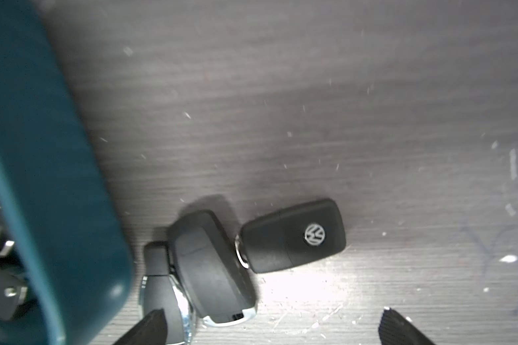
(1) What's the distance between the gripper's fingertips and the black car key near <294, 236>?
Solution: 0.047 m
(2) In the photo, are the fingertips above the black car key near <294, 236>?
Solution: no
